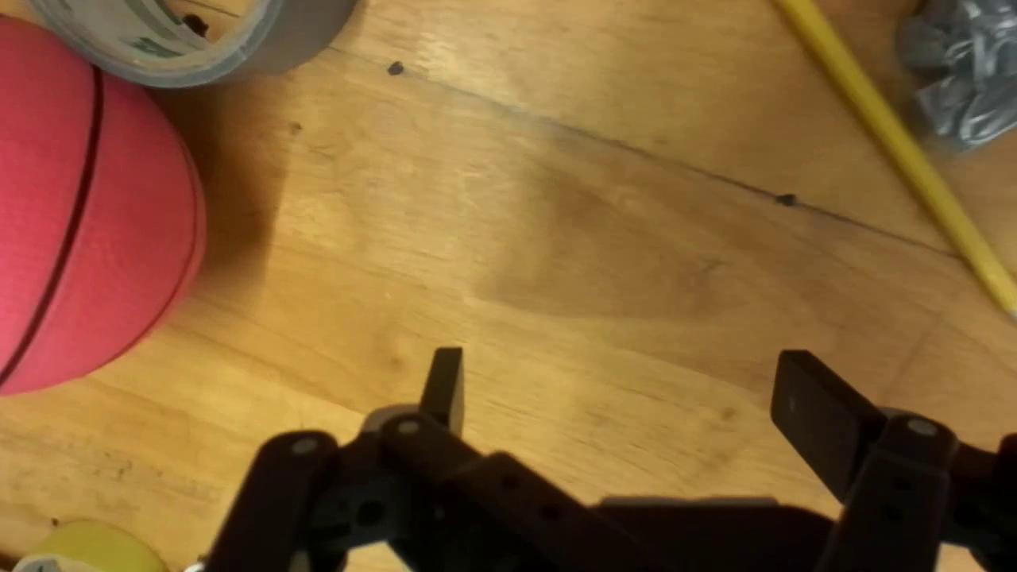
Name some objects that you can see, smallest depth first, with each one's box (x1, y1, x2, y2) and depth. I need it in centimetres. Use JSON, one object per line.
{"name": "crumpled silver tape", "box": [898, 0, 1017, 149], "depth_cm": 16.1}
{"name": "red ball", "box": [0, 17, 205, 394], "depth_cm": 17.2}
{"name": "yellow pencil", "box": [775, 0, 1017, 319], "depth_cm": 17.6}
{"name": "gray duct tape roll", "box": [29, 0, 356, 88], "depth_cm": 18.5}

